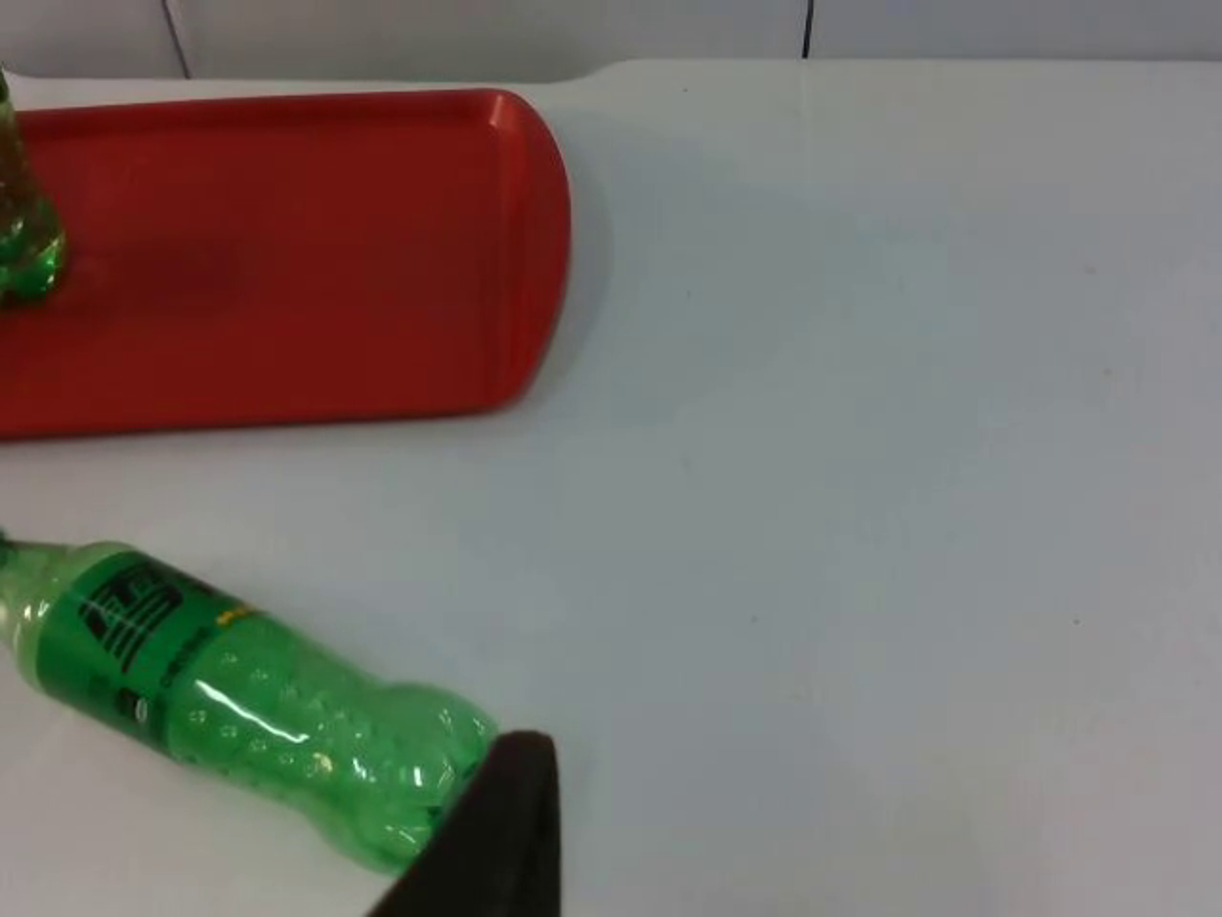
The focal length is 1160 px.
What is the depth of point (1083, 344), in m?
0.557
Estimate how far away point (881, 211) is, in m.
0.627
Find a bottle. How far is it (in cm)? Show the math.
Location: (111, 631)
Opposite edges: (185, 762), (260, 612)
Size in the image = sqrt((260 - 185)**2 + (762 - 612)**2) = 168 px
Physical size ~ 5.5 cm
Distance = focal length * physical size / size in the image = 1160 * 5.5 / 168 = 38.0 cm
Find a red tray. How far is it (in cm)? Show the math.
Location: (308, 258)
Opposite edges: (68, 271), (568, 245)
Size in the image = sqrt((568 - 68)**2 + (271 - 245)**2) = 501 px
Physical size ~ 25.9 cm
Distance = focal length * physical size / size in the image = 1160 * 25.9 / 501 = 60.0 cm
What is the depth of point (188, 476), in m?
0.518
